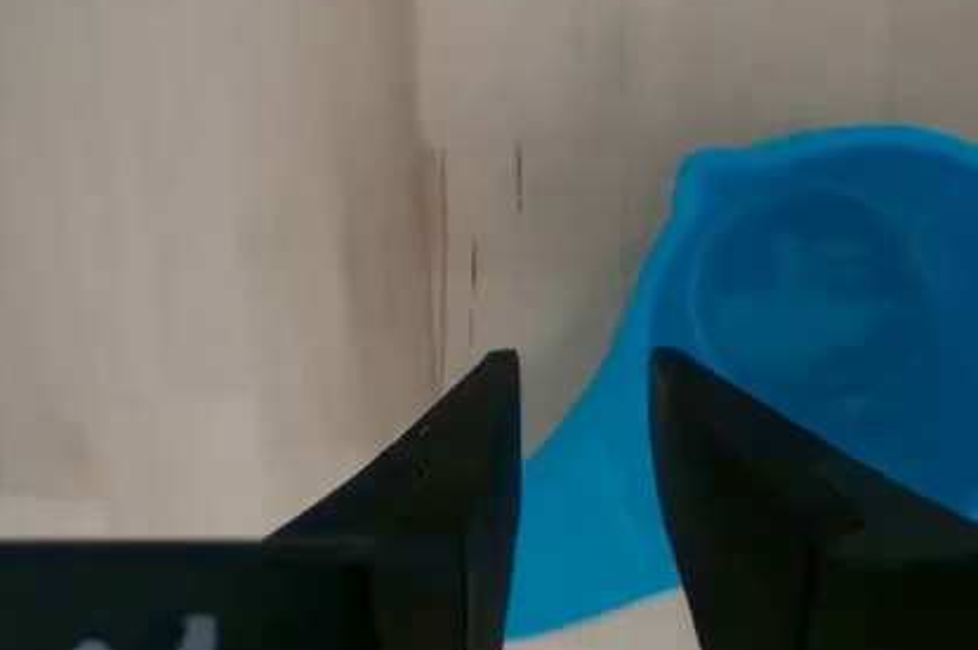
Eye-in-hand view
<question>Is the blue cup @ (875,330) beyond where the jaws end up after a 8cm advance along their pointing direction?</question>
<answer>no</answer>
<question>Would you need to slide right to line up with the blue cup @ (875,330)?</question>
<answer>yes</answer>
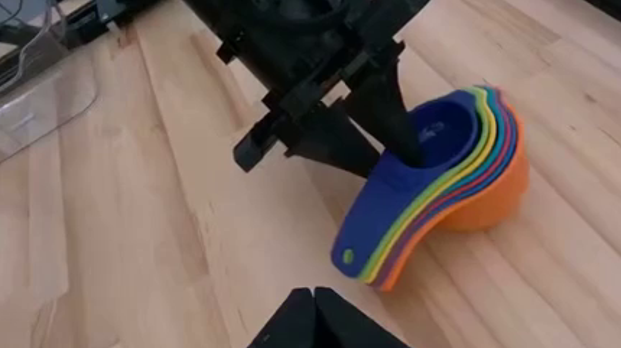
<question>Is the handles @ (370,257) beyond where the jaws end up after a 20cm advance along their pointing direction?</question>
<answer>no</answer>
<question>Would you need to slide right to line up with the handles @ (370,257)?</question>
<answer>yes</answer>
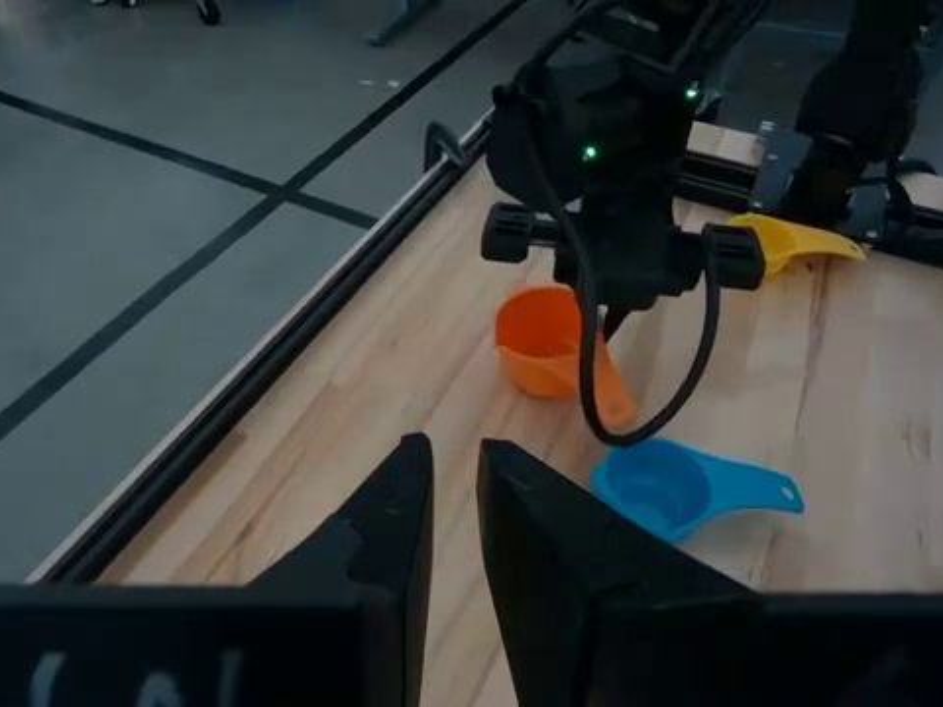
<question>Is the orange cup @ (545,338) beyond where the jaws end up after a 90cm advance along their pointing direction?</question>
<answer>no</answer>
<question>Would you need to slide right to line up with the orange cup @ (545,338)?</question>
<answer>yes</answer>
